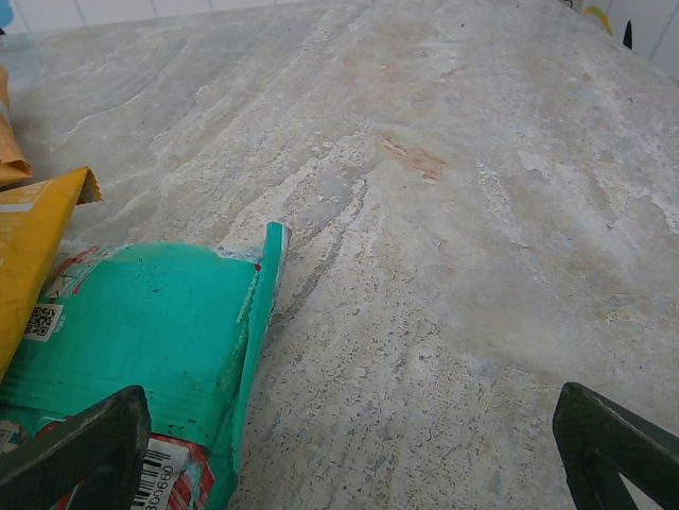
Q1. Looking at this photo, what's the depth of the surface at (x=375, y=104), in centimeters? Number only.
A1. 26.8

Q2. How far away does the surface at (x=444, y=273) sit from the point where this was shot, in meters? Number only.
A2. 0.169

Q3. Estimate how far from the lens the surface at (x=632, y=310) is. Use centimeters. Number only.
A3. 15.1

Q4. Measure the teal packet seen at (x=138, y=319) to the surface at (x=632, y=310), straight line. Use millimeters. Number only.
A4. 170

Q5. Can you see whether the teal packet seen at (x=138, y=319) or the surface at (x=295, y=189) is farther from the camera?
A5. surface at (x=295, y=189)

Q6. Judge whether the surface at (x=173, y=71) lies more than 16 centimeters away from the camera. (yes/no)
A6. Yes

